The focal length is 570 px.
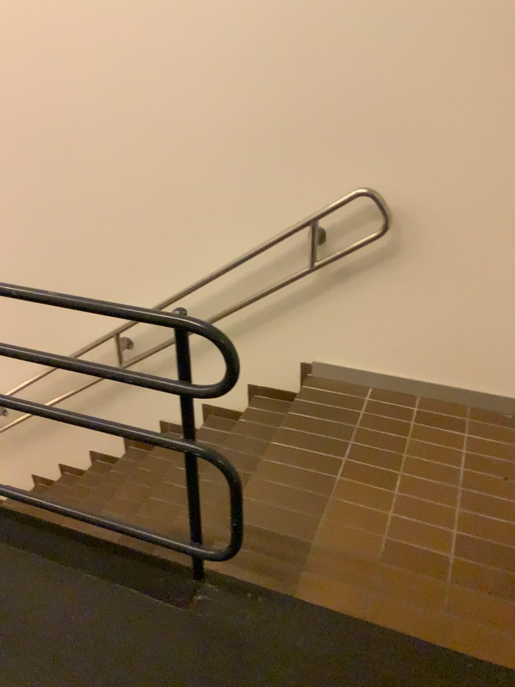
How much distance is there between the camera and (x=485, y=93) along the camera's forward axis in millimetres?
1871

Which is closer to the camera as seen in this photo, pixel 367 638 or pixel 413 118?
pixel 367 638

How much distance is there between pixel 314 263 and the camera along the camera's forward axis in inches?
94.7

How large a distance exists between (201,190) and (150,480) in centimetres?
147

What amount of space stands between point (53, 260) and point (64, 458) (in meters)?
1.43

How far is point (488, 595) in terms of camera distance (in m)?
1.64

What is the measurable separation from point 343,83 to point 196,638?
6.06ft

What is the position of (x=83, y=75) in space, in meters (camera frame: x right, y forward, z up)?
(-0.73, 2.38, 1.09)

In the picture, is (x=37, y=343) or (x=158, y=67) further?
(x=37, y=343)

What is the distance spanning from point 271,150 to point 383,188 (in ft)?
1.53

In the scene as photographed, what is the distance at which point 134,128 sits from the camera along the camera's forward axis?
241 cm

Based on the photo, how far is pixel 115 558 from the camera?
5.78ft

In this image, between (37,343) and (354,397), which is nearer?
(354,397)

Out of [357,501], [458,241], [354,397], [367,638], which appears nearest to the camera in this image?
[367,638]

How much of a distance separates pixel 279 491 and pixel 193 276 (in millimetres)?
1137

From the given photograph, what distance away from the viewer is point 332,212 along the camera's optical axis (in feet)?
7.43

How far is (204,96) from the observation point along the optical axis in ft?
7.34

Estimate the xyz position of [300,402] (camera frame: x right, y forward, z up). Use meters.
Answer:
(0.20, 2.53, -0.30)

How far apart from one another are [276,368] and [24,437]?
209 cm

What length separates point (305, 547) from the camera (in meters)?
1.80

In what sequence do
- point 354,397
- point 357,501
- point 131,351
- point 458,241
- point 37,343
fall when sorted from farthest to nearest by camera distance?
1. point 37,343
2. point 131,351
3. point 354,397
4. point 458,241
5. point 357,501

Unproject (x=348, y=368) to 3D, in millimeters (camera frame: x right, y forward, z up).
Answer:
(424, 2605, -145)

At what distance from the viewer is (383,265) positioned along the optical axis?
7.54 feet
